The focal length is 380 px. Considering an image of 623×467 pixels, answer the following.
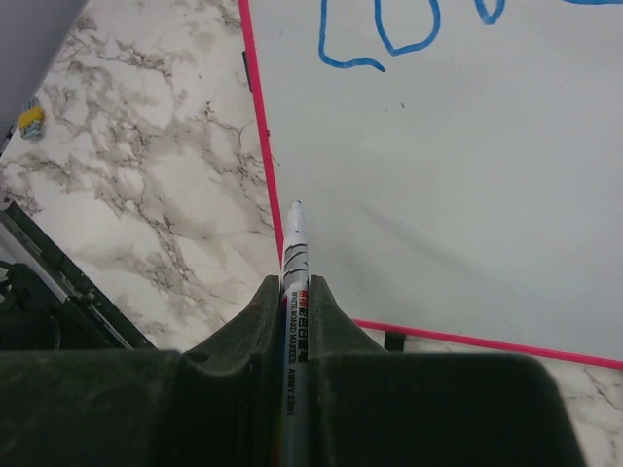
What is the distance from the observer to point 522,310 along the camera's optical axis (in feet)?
0.740

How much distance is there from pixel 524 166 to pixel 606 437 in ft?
0.594

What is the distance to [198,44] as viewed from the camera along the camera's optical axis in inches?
15.42

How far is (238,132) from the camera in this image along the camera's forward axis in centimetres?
35.8

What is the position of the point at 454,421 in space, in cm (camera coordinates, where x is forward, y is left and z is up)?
(3.2, -1.2, -1.6)

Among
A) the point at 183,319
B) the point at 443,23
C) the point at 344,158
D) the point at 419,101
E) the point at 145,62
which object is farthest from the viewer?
the point at 145,62

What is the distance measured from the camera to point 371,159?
7.99 inches

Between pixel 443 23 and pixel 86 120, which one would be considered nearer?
pixel 443 23

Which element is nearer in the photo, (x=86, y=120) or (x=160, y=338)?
(x=160, y=338)

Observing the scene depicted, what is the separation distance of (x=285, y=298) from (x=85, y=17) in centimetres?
51.7

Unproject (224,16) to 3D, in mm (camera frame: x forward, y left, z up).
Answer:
(385, 91, 223)

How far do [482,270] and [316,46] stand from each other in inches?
5.95

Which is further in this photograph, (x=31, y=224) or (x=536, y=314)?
(x=31, y=224)

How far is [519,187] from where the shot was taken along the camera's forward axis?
188 millimetres

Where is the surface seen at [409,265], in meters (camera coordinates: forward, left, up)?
(0.232, -0.058, -0.018)

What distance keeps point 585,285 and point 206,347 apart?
21.0 cm

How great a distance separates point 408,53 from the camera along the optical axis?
0.170m

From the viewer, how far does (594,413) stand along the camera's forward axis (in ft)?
0.769

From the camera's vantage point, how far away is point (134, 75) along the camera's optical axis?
0.417 m

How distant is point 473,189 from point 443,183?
1.5 cm

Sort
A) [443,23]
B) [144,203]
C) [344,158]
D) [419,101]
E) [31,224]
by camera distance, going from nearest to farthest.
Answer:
[443,23] → [419,101] → [344,158] → [144,203] → [31,224]

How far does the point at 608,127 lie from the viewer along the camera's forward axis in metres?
0.163

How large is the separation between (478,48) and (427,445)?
173mm
